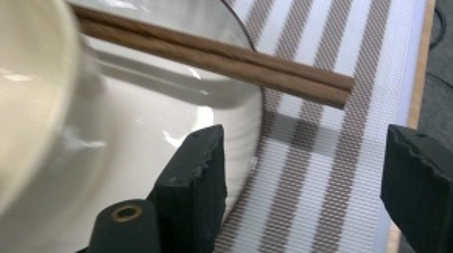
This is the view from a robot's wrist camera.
How do the wooden chopstick @ (319,86) and the bowl @ (27,117) compare, which is closer to the camera?
Answer: The wooden chopstick
i need the depth for the striped placemat @ (327,0)
Answer in cm.
Answer: 20 centimetres
